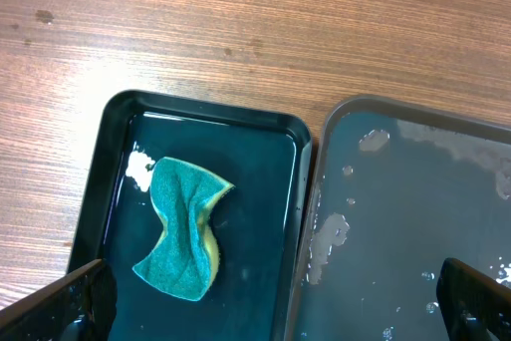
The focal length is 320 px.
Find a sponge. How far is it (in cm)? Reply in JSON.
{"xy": [178, 267], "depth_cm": 27.6}
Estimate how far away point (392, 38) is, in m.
0.353
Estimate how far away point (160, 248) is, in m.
0.282
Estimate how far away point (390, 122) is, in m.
0.335
